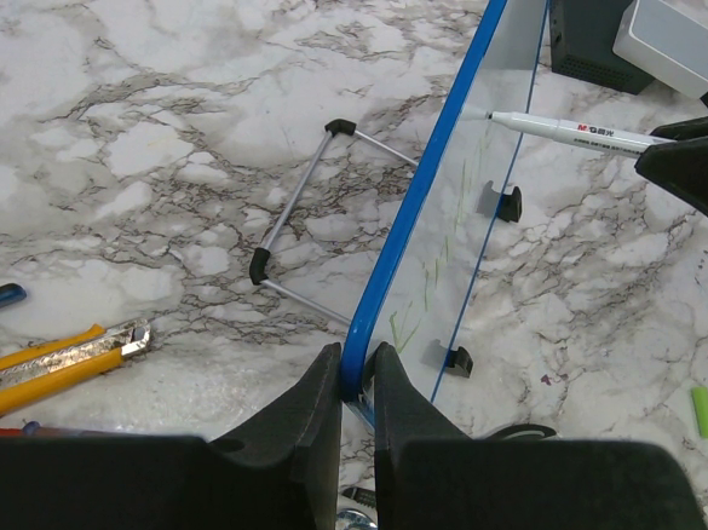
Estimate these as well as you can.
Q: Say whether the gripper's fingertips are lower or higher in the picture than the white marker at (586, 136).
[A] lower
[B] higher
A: [A]
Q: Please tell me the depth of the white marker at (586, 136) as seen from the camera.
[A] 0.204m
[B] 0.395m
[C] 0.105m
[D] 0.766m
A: [A]
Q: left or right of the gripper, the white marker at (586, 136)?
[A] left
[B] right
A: [B]
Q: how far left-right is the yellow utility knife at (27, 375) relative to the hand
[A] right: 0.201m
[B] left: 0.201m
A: [B]
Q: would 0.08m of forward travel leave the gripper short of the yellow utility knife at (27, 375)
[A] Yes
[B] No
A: [B]
